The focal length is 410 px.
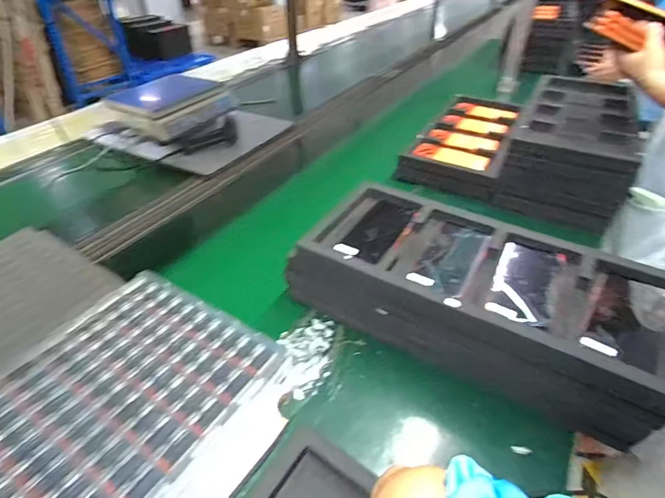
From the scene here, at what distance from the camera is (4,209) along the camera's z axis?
1.183m

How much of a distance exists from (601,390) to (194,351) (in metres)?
0.483

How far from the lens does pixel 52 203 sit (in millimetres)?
1279

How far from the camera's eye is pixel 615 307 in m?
0.534

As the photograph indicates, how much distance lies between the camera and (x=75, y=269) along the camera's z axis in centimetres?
66.6

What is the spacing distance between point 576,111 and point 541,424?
2.461ft

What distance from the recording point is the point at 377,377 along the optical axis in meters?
0.567

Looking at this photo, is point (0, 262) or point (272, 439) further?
point (0, 262)

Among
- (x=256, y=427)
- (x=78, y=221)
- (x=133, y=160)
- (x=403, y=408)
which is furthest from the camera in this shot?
(x=78, y=221)

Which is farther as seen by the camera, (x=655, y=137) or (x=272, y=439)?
(x=655, y=137)

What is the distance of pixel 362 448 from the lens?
1.619 ft

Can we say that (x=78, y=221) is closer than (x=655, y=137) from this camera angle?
No

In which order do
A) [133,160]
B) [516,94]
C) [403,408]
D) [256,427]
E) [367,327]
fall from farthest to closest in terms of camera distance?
[516,94], [133,160], [367,327], [403,408], [256,427]

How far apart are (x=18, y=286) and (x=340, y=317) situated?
52.9cm

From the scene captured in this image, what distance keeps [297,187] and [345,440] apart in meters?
0.685

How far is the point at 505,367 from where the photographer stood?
51.2cm

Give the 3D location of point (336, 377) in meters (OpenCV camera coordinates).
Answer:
(0.005, 0.180, 0.572)

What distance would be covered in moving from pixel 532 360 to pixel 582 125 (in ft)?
2.243

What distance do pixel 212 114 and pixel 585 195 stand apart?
1046 millimetres

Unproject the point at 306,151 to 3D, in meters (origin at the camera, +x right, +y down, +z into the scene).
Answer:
(-0.135, -0.484, 2.016)

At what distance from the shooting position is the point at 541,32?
1746 mm

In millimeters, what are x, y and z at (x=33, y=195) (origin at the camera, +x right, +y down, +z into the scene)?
(-950, -170, 1238)

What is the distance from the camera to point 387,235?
63.2 cm
